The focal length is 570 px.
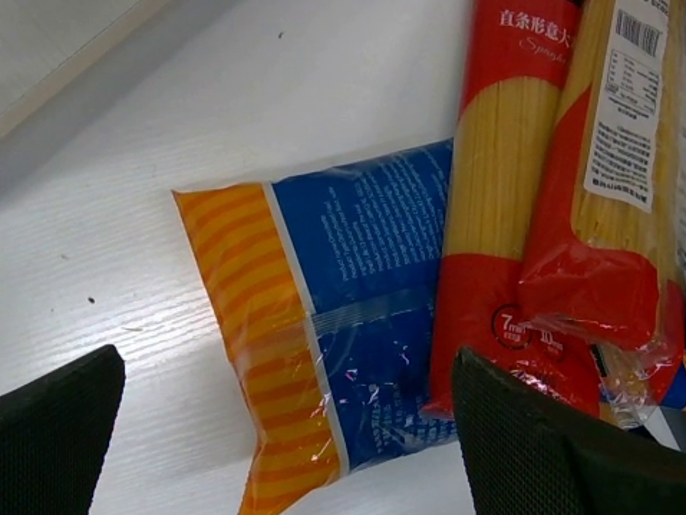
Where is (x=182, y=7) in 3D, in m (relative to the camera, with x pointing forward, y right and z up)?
(0.343, -0.097, 0.151)

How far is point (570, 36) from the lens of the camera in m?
0.329

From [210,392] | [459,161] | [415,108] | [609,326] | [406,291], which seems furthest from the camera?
[415,108]

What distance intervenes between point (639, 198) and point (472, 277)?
85 mm

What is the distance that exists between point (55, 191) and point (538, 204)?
26.5 cm

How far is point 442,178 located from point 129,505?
0.823 feet

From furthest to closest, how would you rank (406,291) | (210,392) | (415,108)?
(415,108) → (210,392) → (406,291)

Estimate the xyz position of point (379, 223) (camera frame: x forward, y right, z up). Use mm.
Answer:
(285, 18, 17)

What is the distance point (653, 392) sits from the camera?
255 mm

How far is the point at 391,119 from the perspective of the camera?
0.353 metres

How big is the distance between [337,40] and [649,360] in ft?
0.810

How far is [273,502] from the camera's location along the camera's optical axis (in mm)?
259

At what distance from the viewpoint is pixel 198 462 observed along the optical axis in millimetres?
312

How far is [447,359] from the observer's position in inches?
10.17

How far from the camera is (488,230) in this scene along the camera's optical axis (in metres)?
0.273

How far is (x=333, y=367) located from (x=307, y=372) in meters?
0.012

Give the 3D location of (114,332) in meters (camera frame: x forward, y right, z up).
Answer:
(0.314, -0.132, -0.043)

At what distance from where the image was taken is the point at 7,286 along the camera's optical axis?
0.309 meters

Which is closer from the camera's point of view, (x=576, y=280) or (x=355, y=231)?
(x=576, y=280)

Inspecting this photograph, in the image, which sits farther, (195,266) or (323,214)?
(195,266)

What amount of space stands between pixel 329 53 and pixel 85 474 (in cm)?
29.5

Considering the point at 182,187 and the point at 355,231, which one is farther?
the point at 182,187

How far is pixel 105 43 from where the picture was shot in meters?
0.274
